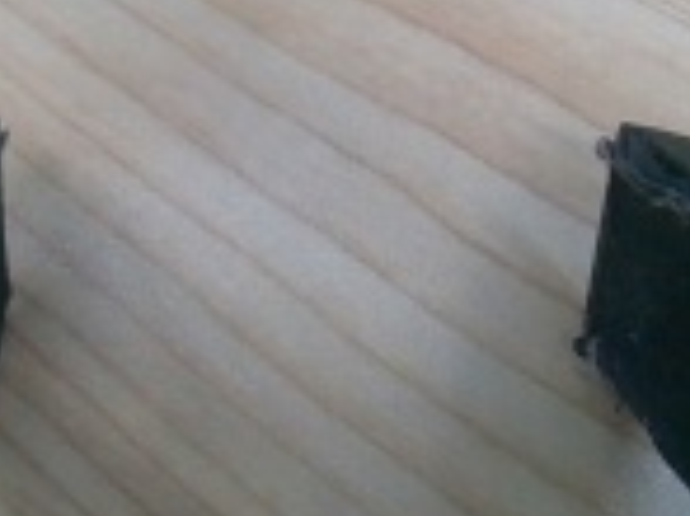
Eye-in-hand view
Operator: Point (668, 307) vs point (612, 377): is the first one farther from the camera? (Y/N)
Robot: N
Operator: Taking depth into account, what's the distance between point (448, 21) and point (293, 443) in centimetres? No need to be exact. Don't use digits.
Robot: five centimetres
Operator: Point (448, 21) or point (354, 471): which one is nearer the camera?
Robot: point (354, 471)
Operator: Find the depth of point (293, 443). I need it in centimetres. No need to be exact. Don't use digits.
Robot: ten centimetres
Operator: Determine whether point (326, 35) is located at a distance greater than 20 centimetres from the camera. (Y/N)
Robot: N
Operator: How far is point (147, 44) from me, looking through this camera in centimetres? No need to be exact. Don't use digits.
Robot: twelve centimetres
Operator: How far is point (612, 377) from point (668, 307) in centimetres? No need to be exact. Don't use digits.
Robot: two centimetres
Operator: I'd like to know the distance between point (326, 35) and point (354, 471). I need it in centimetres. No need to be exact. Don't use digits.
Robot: five centimetres
